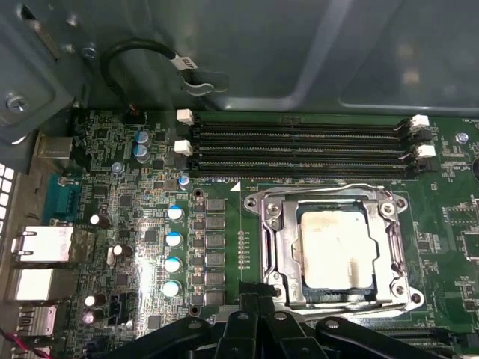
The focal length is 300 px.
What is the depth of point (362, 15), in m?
0.129
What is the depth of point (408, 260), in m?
0.179
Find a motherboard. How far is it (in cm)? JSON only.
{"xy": [225, 224], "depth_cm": 17.9}
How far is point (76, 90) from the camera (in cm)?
14.6
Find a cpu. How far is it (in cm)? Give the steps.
Pixel: (342, 250)
Opposite edges: (337, 210), (337, 289)
Size in pixels = 289 - 210 = 79 px
Real size ≈ 4.5 cm
Distance = focal length · real size / size in pixels = 300 · 4.5 / 79 = 17.1 cm
